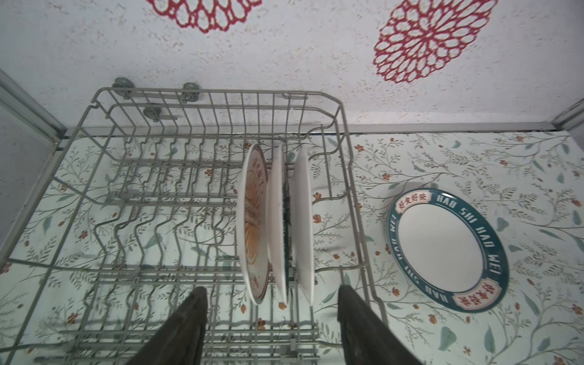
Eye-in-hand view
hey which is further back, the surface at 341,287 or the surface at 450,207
surface at 450,207
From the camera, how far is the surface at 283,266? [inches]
7.2
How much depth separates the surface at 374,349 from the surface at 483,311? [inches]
8.7
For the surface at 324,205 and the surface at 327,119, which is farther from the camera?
surface at 327,119
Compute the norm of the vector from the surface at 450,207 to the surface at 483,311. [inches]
5.9
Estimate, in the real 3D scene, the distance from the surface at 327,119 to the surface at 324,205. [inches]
8.3
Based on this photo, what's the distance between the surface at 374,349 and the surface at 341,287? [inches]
1.2
